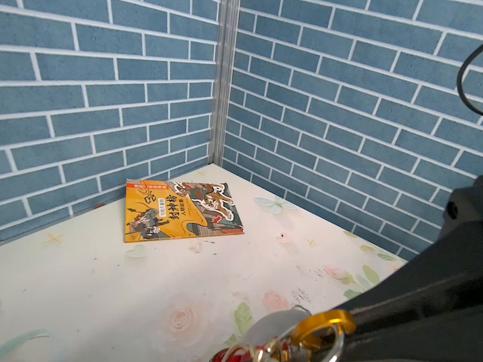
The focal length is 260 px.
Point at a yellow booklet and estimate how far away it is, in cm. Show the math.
Location: (171, 209)
Endpoints: (126, 210), (236, 210)
Size in pixels = 236 − 126 = 110 px
Actual size ≈ 22.3 cm
Depth = focal length × actual size / size in pixels = 260 × 22.3 / 110 = 52.7 cm
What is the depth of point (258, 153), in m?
0.751
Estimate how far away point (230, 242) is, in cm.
52.1
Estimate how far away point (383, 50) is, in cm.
51.9
